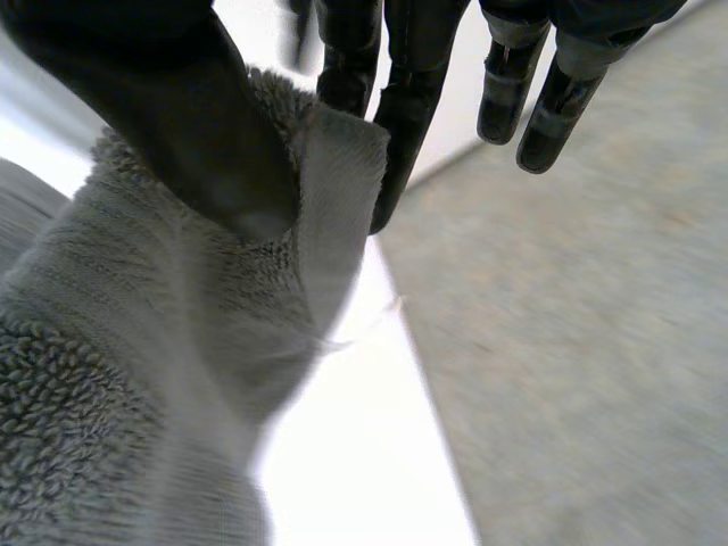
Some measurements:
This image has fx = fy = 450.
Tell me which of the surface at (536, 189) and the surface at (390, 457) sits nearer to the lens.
It's the surface at (390, 457).
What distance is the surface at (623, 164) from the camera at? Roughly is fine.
Looks like 658 mm.
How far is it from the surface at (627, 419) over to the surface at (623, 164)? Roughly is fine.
Approximately 368 mm.
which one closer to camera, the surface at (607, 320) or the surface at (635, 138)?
The surface at (607, 320) is in front.
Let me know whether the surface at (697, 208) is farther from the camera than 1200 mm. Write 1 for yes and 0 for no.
0
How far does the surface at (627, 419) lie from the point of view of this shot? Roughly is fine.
Looks like 514 mm.
